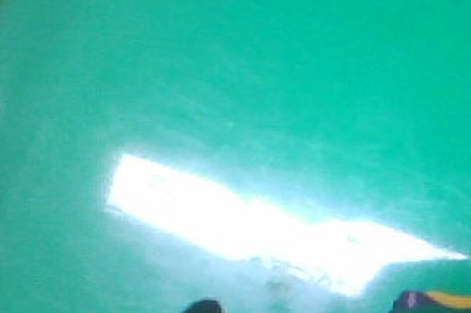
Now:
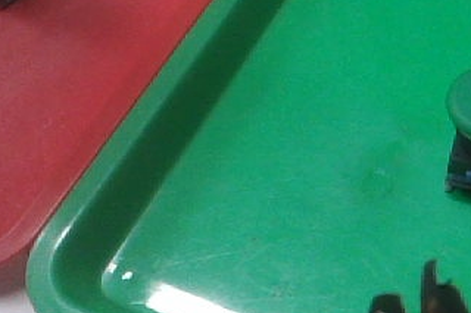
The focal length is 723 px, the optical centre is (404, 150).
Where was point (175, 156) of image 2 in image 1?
out of view
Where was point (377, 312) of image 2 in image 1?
on the gripper
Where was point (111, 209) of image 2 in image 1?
out of view
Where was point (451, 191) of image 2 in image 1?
out of view
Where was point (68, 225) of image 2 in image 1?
out of view
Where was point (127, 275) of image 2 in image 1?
out of view
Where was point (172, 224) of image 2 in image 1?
out of view
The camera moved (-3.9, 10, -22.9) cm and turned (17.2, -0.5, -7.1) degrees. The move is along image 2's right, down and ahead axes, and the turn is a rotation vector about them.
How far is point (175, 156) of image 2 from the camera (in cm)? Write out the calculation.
Same point in image 1: out of view, so can't triangulate
Depth by eye ≈ 39.9 cm
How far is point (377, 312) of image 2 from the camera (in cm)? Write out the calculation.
Same point in image 1: it moves with the camera, so can't triangulate
Depth by eye ≈ 10.4 cm
